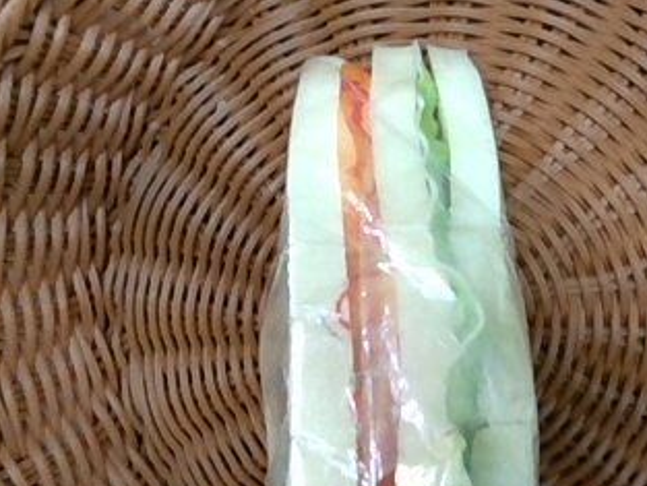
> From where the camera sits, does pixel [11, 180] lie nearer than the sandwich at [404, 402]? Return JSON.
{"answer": false}
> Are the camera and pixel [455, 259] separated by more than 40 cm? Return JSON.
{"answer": false}
